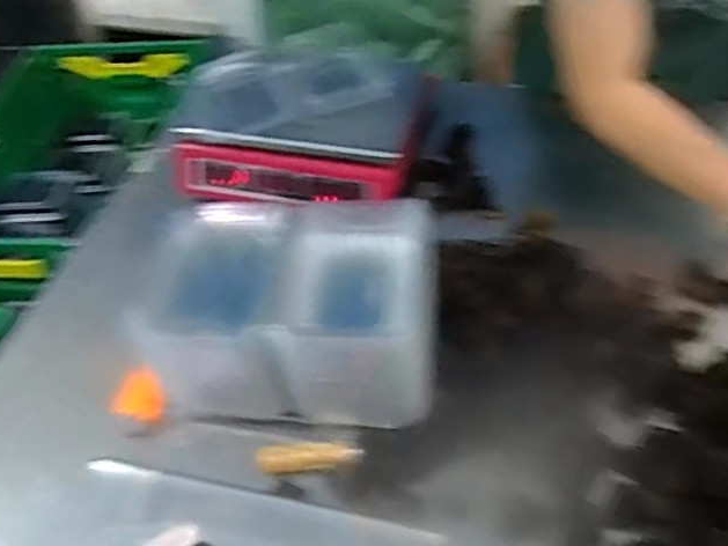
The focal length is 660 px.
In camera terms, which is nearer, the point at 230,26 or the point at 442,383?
the point at 442,383

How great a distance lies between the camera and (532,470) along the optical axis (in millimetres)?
617

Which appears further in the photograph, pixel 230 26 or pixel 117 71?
pixel 230 26

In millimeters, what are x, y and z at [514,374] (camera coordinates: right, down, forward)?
(151, 102, 678)

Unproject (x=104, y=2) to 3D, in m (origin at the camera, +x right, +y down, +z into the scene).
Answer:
(-0.778, -0.812, 1.942)

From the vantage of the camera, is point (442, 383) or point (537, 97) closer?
point (442, 383)

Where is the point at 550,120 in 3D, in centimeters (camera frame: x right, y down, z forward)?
(29.4, -24.1, 106.9)

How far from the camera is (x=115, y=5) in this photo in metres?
1.969

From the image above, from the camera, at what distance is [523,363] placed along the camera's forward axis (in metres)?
0.683

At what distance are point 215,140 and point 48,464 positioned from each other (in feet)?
1.397

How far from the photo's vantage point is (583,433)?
632mm

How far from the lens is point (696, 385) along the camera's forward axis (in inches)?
26.46

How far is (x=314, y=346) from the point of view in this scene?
22.81 inches

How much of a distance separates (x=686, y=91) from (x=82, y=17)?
169.7 centimetres

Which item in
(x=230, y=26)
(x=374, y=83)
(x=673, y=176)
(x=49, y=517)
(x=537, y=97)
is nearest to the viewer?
(x=49, y=517)

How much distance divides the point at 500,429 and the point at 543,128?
1.940 feet

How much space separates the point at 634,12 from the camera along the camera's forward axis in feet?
2.383

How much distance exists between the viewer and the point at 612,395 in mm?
653

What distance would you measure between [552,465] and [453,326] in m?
0.161

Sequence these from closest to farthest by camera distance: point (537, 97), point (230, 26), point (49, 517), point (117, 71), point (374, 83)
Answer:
point (49, 517), point (374, 83), point (537, 97), point (117, 71), point (230, 26)

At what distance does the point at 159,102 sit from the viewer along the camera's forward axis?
4.899 feet

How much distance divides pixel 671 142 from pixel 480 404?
0.339 meters

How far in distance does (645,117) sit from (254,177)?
0.469 metres
